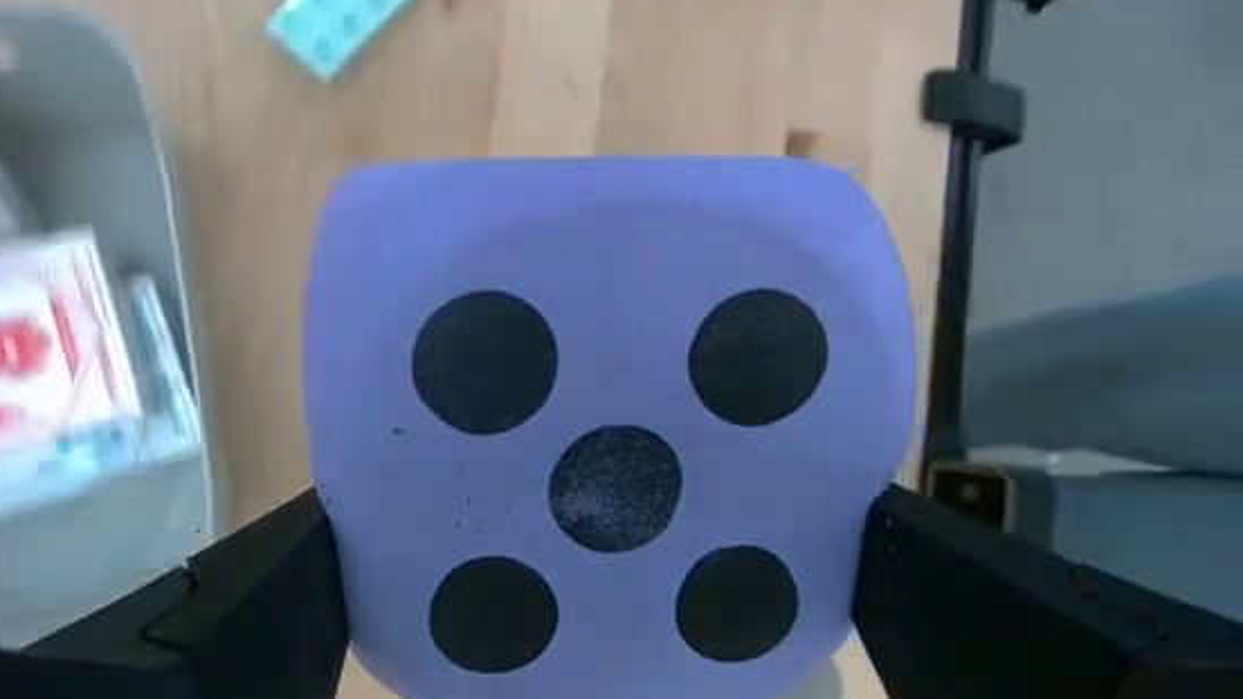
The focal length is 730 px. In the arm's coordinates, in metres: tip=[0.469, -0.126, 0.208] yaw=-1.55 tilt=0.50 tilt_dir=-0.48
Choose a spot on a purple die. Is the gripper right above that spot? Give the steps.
Purple die: at (610, 329)
Where the gripper would land: (596, 496)
Offset right in the picture ~ -0.007 m
Offset up in the picture ~ 0.021 m
Picture right, in the arm's axes = (cos(yaw), sin(yaw)) = (cos(-1.55), sin(-1.55)) = (0.021, -1.000)
Picture up, in the arm's axes = (-sin(yaw), cos(yaw)) = (1.000, 0.021)
Move = offset right * picture right + offset up * picture up = -0.007 * (0.021, -1.000) + 0.021 * (1.000, 0.021) = (0.021, 0.007) m
Target = tip + move = (0.469, -0.126) + (0.021, 0.007) = (0.490, -0.119) m
Length of the move = sqrt(0.021**2 + 0.007**2) = 0.022 m
Lined up (within 0.02 m)? 0.022 >= 0.02, so no
